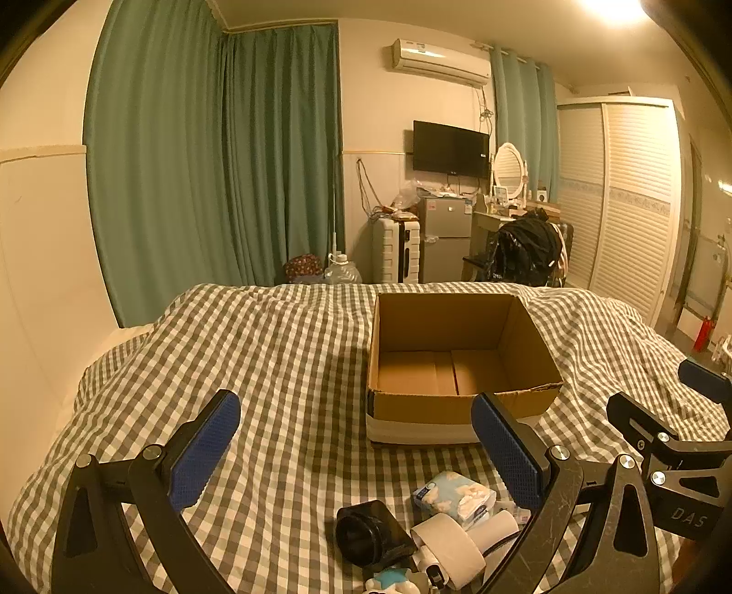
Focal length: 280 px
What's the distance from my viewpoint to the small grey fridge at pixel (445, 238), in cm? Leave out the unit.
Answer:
191.5
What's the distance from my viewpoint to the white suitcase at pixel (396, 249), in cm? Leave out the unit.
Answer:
186.3
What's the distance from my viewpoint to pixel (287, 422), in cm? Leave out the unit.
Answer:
32.4
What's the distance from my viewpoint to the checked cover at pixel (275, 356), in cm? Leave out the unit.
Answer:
39.5
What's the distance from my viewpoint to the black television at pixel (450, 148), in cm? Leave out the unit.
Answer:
193.6
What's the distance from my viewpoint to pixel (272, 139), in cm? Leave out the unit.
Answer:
183.1
